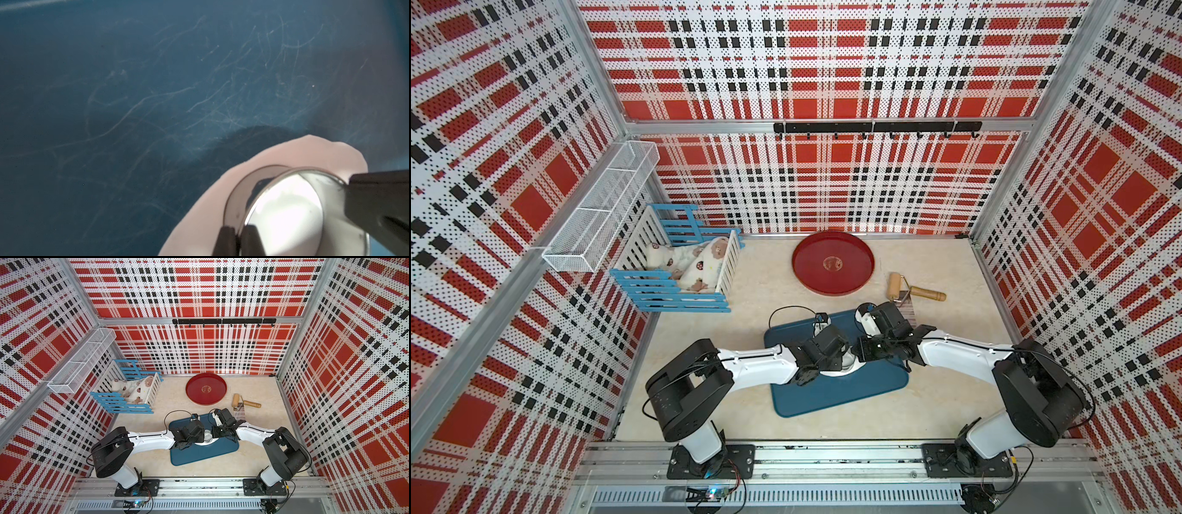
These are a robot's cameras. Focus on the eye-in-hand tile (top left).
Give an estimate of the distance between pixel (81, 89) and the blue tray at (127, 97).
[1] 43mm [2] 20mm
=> [2]
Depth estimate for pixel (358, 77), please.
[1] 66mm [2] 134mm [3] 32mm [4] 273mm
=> [2]
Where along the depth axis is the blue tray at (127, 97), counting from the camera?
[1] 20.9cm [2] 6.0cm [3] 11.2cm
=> [3]
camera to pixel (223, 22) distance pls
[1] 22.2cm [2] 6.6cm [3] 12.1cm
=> [3]
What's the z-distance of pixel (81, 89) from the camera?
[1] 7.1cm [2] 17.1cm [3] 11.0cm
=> [3]
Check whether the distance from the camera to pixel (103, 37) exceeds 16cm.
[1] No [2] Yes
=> [1]
